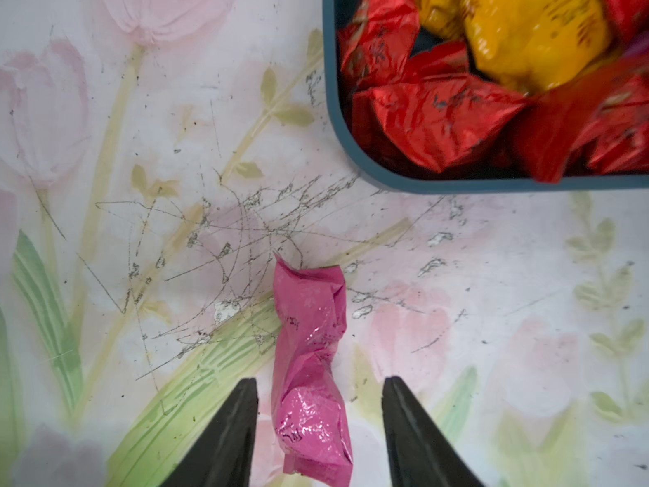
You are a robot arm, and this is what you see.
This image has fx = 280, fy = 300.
Prompt: depth of point (x=363, y=52)
Response: Somewhere near 14.9 cm.

Prompt: depth of point (x=456, y=114)
Response: Somewhere near 14.2 cm.

Prompt: depth of point (x=619, y=442)
Response: Somewhere near 19.8 cm.

Prompt: depth of point (x=458, y=440)
Response: Somewhere near 19.9 cm.

